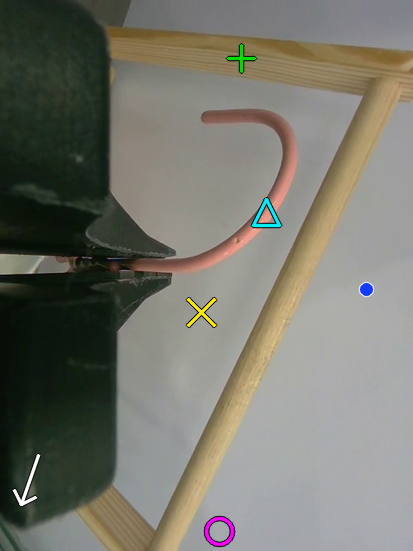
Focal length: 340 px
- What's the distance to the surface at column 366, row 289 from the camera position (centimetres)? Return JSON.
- {"result_cm": 42.7}
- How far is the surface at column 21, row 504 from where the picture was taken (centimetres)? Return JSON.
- {"result_cm": 2.9}
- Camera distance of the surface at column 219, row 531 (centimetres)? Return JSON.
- {"result_cm": 50.4}
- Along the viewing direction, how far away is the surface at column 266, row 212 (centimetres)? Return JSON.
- {"result_cm": 11.1}
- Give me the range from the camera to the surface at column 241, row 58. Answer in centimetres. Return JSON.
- {"result_cm": 34.5}
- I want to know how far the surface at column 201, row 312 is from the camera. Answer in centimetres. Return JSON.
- {"result_cm": 54.0}
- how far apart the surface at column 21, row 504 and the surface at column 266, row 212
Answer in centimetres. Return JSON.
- {"result_cm": 9.8}
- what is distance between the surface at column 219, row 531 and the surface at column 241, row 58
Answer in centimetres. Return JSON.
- {"result_cm": 62.9}
